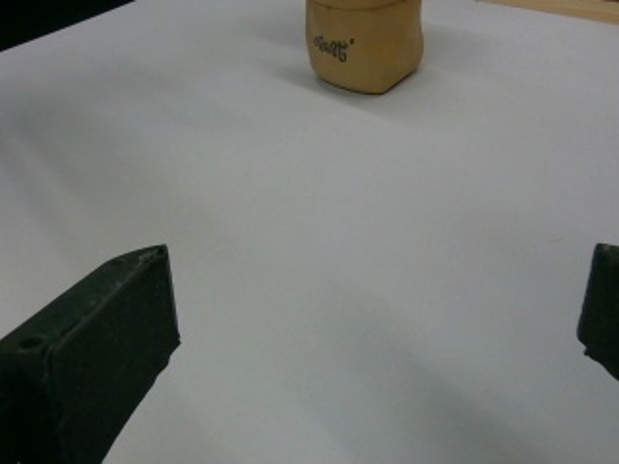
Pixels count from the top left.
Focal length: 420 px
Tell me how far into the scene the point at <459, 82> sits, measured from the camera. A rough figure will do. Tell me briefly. The point at <459, 82> lies at roughly 0.28 meters from the camera.
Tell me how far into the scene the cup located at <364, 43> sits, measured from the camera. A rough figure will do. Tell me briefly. The cup located at <364, 43> lies at roughly 0.26 meters from the camera.
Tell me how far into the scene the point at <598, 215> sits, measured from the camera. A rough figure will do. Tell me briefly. The point at <598, 215> lies at roughly 0.18 meters from the camera.
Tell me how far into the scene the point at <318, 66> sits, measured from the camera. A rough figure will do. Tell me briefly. The point at <318, 66> lies at roughly 0.30 meters from the camera.
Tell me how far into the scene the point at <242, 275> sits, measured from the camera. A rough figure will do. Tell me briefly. The point at <242, 275> lies at roughly 0.20 meters from the camera.
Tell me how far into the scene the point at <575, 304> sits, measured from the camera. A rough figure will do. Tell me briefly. The point at <575, 304> lies at roughly 0.16 meters from the camera.
